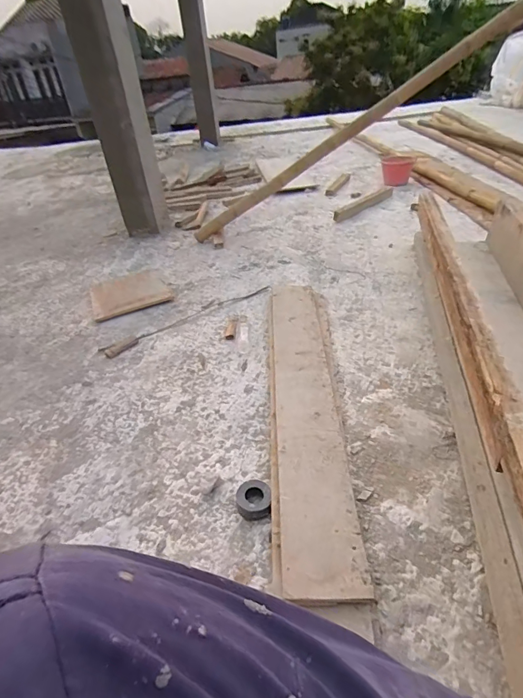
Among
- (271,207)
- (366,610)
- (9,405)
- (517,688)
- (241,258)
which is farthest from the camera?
(271,207)

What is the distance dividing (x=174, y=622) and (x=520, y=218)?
1.81 metres

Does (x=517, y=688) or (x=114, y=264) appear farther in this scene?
(x=114, y=264)

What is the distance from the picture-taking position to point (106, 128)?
208.9 cm

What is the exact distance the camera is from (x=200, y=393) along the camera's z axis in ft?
4.26

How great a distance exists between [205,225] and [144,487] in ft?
5.56

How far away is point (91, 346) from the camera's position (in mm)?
1528

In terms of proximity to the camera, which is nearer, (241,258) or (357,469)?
(357,469)

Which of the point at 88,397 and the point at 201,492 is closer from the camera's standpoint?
the point at 201,492

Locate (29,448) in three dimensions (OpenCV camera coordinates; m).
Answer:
(-0.649, 0.278, 1.160)

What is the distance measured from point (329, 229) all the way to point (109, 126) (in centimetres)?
121.4

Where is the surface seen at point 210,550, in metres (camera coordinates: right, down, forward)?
(-0.111, 0.436, 0.895)

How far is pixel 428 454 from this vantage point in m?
1.03

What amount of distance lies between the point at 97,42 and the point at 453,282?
6.304ft

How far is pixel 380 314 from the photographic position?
1556 millimetres

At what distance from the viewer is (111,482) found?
1.05 meters

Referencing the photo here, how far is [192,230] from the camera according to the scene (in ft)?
7.67

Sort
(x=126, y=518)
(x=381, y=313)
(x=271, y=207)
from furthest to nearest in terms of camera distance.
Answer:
(x=271, y=207) → (x=381, y=313) → (x=126, y=518)

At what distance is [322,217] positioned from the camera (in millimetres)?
2343

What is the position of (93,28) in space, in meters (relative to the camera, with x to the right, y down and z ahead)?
(-0.750, -1.423, 1.876)

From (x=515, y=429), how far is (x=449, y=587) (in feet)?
1.08

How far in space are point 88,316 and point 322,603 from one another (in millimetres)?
1411

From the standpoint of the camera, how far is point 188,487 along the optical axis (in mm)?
1021
